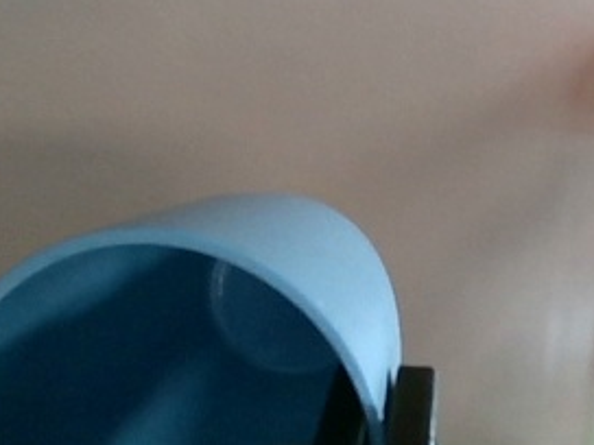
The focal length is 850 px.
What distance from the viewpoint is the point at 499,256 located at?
674mm

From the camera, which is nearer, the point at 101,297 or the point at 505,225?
the point at 101,297

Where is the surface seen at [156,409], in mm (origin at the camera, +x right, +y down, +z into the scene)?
(-33, 44, 218)

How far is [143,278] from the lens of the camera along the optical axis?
21.7cm

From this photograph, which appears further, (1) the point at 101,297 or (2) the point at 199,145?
(2) the point at 199,145

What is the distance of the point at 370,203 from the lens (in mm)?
481

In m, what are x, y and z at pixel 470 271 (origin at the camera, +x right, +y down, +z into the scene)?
(0.130, 0.037, 0.629)

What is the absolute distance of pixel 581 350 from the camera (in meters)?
0.965

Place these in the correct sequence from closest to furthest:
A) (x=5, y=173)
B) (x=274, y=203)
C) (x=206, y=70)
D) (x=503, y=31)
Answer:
(x=274, y=203)
(x=5, y=173)
(x=206, y=70)
(x=503, y=31)

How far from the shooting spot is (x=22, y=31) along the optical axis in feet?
0.910

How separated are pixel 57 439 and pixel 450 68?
40.4cm

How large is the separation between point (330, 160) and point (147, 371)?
0.237m

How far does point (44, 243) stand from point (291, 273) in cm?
17.4

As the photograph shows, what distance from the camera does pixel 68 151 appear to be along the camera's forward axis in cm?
30.2

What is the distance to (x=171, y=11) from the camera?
32.6 centimetres

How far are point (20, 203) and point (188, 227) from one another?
0.152 metres

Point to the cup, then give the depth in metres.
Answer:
(182, 347), 0.233 metres

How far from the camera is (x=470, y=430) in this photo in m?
0.690
